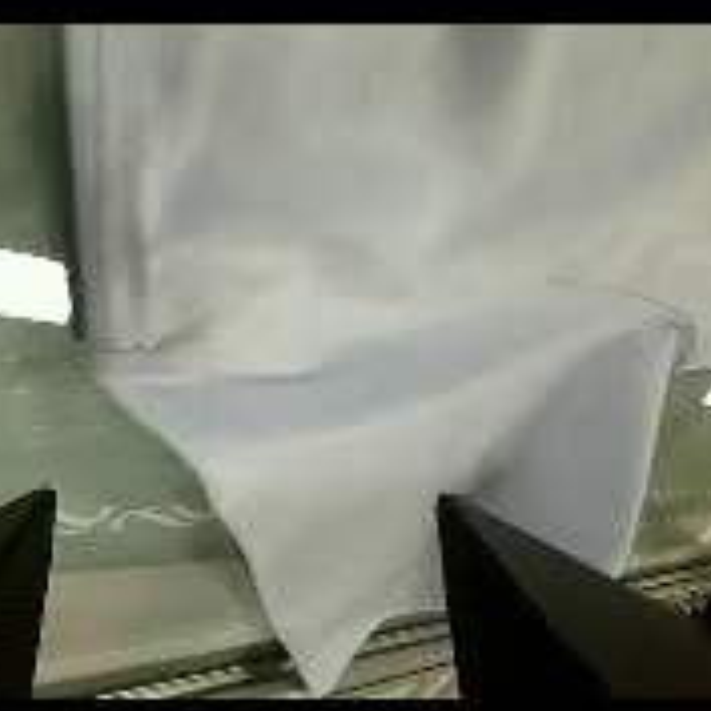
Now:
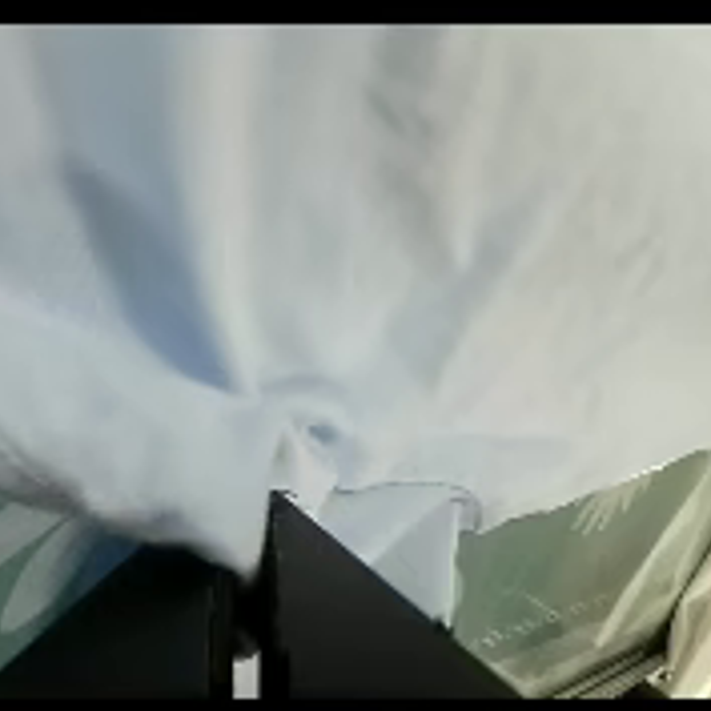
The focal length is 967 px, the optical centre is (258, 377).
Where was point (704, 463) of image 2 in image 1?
out of view
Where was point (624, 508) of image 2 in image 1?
out of view
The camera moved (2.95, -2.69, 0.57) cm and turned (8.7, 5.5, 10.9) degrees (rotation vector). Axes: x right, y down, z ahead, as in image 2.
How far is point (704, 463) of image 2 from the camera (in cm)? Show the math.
In image 1: out of view, so can't triangulate
Depth: about 55.8 cm
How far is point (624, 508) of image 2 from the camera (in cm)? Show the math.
In image 1: out of view, so can't triangulate
Depth: about 48.9 cm
